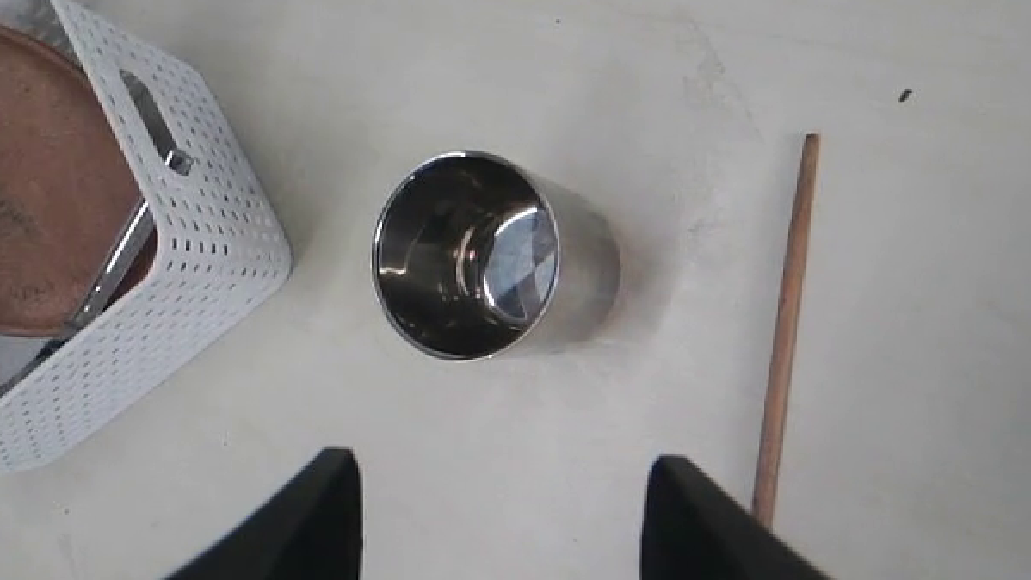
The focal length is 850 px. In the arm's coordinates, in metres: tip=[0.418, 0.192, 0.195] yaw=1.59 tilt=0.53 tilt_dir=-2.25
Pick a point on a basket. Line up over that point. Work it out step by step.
Basket: pixel (190, 252)
Spot straight below the gripper: (706, 383)
Offset right in the image ≈ -0.192 m
Offset up in the image ≈ 0.045 m
Image right, in the arm's axes = (cos(yaw), sin(yaw)) = (cos(1.59), sin(1.59)) = (-0.019, 1.000)
Image up, in the arm's axes = (-sin(yaw), cos(yaw)) = (-1.000, -0.019)
Move = offset right · image right + offset up · image up = -0.192 · (-0.019, 1.000) + 0.045 · (-1.000, -0.019) = (-0.041, -0.193) m
New position = tip + move = (0.418, 0.192) + (-0.041, -0.193) = (0.377, -0.001) m
Distance to move = √((-0.041)² + (-0.193)²) = 0.197 m
Lined up to begin with (within 0.02 m)? 0.197 ≥ 0.02, so no
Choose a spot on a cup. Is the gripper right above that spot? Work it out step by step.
Cup: pixel (467, 255)
Spot straight below the gripper: (706, 383)
Offset right in the image ≈ -0.086 m
Offset up in the image ≈ 0.046 m
Image right, in the arm's axes = (cos(yaw), sin(yaw)) = (cos(1.59), sin(1.59)) = (-0.019, 1.000)
Image up, in the arm's axes = (-sin(yaw), cos(yaw)) = (-1.000, -0.019)
Move = offset right · image right + offset up · image up = -0.086 · (-0.019, 1.000) + 0.046 · (-1.000, -0.019) = (-0.044, -0.087) m
New position = tip + move = (0.418, 0.192) + (-0.044, -0.087) = (0.374, 0.105) m
Distance to move = √((-0.044)² + (-0.087)²) = 0.097 m
Lined up (within 0.02 m)? 0.097 ≥ 0.02, so no
